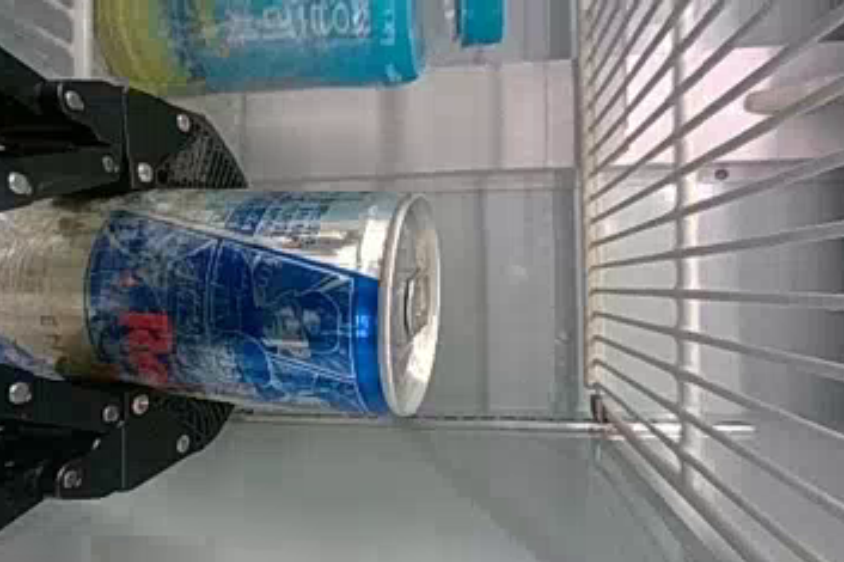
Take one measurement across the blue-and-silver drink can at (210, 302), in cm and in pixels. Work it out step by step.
Physical size ≈ 5.0 cm
Opposite edges: (209, 394), (213, 191)
Size in pixels = √((213 − 209)² + (394 − 191)²) = 203 px
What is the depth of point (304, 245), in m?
0.114
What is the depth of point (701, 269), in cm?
39.6
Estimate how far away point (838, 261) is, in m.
0.379
